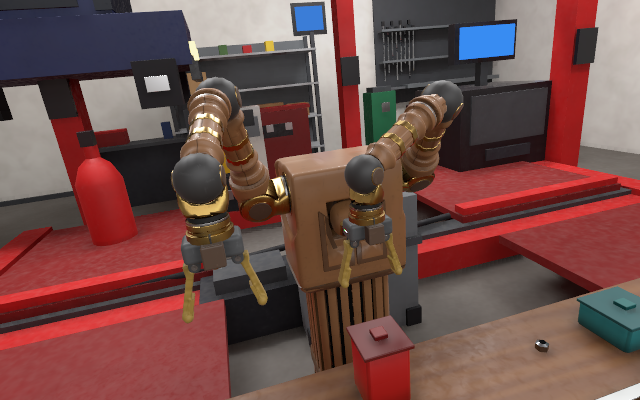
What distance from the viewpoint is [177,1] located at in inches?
240.11

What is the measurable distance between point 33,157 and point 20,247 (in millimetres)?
3634

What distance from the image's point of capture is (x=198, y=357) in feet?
5.555

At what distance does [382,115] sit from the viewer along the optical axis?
609.3 cm

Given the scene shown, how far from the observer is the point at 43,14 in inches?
114.90

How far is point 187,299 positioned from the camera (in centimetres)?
56.1

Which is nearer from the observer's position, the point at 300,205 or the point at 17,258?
the point at 300,205

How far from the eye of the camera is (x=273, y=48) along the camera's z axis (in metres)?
5.629

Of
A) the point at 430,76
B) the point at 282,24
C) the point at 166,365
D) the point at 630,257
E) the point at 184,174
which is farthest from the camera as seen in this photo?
the point at 430,76

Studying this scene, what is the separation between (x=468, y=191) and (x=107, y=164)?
3229 mm

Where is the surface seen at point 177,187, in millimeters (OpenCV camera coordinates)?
(-193, -17, 499)

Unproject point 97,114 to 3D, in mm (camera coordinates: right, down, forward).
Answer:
(-3771, -1449, 6235)

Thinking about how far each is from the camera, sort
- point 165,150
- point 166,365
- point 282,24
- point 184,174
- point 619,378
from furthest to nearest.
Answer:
point 282,24
point 165,150
point 166,365
point 619,378
point 184,174

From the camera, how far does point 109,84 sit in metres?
6.162

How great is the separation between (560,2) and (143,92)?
14.115ft

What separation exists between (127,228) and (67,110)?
134.9cm

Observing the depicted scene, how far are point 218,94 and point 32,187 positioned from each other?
733.3cm

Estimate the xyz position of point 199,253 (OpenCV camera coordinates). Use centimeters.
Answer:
(-17.4, 7.7, 53.1)

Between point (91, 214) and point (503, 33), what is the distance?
4.673 m

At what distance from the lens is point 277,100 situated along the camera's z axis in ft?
20.243

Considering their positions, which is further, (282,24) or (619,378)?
(282,24)

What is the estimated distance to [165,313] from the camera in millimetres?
2060

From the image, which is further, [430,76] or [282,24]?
[430,76]
